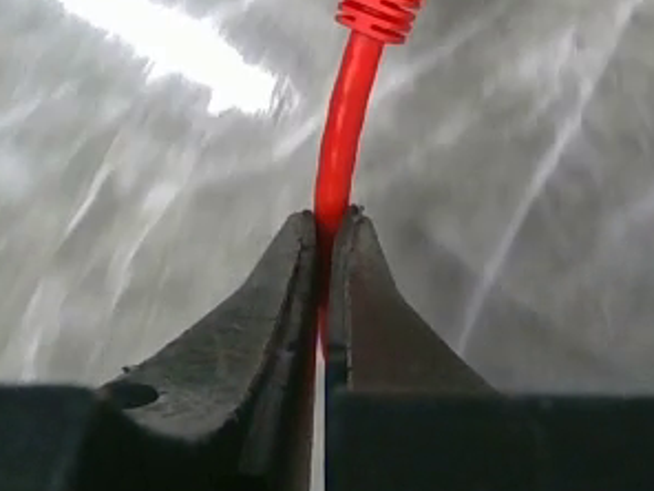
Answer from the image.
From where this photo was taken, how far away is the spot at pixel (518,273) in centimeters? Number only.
17.8
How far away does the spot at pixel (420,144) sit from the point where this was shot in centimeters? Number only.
17.3
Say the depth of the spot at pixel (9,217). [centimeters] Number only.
19.1
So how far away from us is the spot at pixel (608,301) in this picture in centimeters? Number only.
17.6
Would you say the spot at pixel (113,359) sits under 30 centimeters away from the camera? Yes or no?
yes
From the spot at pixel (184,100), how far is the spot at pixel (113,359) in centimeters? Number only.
6.1
